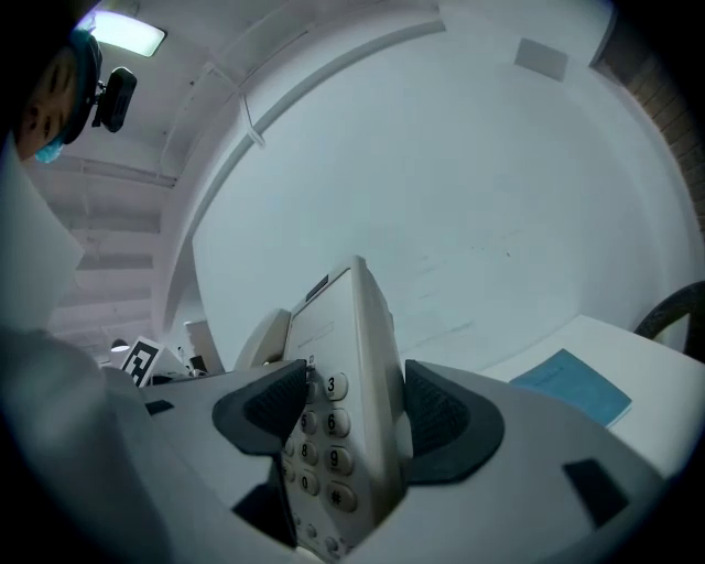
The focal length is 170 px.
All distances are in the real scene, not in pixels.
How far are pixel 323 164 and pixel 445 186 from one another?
0.423m

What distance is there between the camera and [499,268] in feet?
1.122

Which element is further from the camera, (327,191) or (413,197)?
(327,191)

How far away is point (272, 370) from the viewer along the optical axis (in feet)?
0.236

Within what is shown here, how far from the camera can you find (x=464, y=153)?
35.3cm

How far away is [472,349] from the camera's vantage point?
0.372 m

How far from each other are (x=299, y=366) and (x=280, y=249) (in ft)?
2.006

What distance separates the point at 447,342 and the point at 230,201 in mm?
1214

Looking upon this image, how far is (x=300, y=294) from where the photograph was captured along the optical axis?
0.583 metres

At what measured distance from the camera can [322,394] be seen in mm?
87

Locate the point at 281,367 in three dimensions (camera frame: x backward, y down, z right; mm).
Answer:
(-78, 46, -39)

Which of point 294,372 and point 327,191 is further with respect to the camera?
point 327,191

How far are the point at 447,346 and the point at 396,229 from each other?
35.1 centimetres

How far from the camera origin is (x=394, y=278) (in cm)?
45.1

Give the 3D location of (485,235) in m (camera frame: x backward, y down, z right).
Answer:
(-0.353, -0.117, 0.334)

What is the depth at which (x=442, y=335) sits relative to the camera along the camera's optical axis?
1.329ft

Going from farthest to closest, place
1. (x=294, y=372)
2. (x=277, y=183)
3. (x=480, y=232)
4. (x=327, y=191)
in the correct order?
(x=277, y=183), (x=327, y=191), (x=480, y=232), (x=294, y=372)

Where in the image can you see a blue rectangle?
[573, 386]
